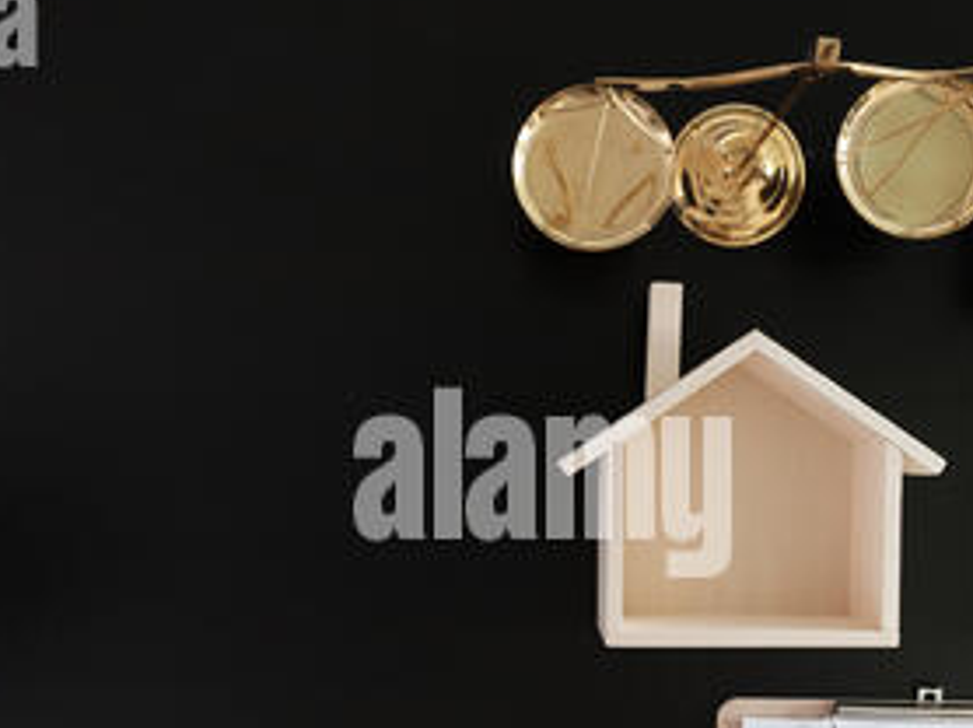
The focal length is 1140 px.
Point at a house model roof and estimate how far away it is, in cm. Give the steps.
Position in the image: (785, 386)
Opposite edges: (561, 460), (946, 463)
Apparent size = sqrt((946 - 561)**2 + (463 - 460)**2) = 385 px
Actual size ~ 17.1 cm
Depth = focal length * actual size / apparent size = 1140 * 17.1 / 385 = 50.6 cm
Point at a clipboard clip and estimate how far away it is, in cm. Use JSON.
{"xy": [936, 726], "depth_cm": 57.6}
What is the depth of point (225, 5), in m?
0.551
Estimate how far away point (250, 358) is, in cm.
56.3
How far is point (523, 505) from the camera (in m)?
0.569
